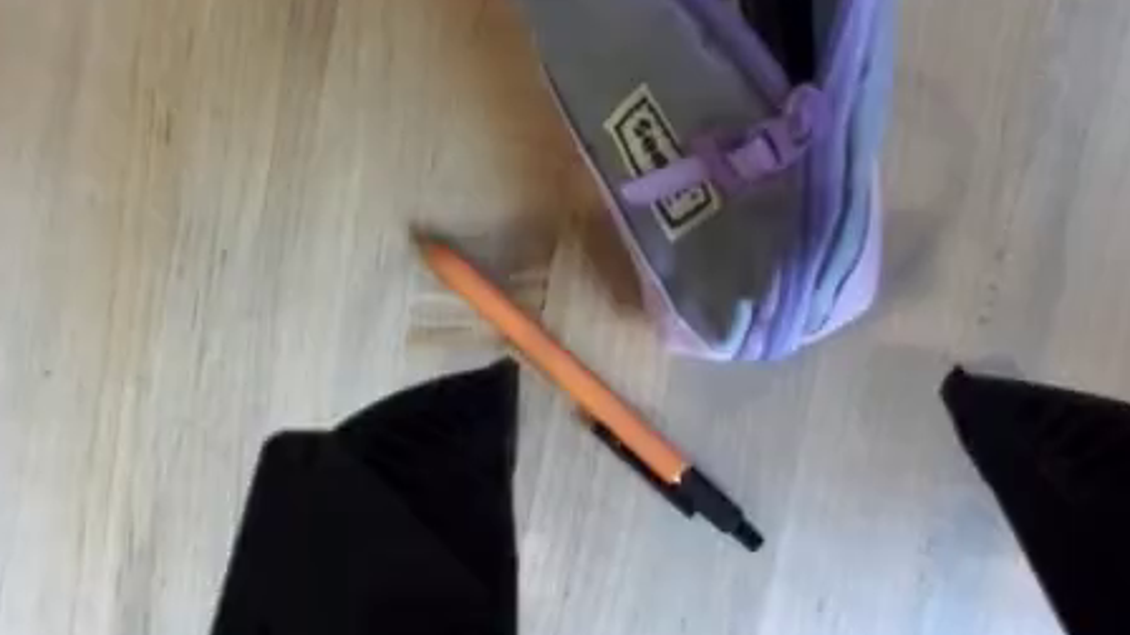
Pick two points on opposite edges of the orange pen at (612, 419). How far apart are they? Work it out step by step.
Actual size: about 15.4 cm
Edges: (415, 241), (753, 547)
Apparent size = sqrt((753 - 415)^2 + (547 - 241)^2) = 456 px
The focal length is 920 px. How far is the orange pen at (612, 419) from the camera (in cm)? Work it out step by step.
Depth = focal length * actual size / apparent size = 920 * 15.4 / 456 = 31.1 cm
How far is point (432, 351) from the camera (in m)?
0.320
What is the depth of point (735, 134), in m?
0.232
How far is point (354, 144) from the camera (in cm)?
32.1
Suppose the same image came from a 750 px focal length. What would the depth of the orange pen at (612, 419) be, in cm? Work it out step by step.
Depth = focal length * actual size / apparent size = 750 * 15.4 / 456 = 25.3 cm
